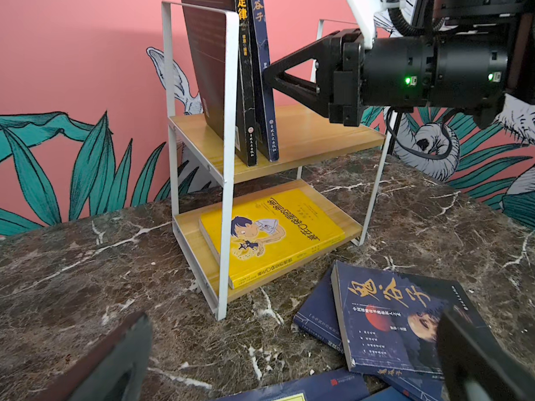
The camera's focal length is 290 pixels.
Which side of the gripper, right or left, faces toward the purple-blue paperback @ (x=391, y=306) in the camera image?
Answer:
right
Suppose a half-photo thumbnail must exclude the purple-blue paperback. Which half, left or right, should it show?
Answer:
left
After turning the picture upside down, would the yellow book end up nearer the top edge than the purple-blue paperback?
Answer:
no
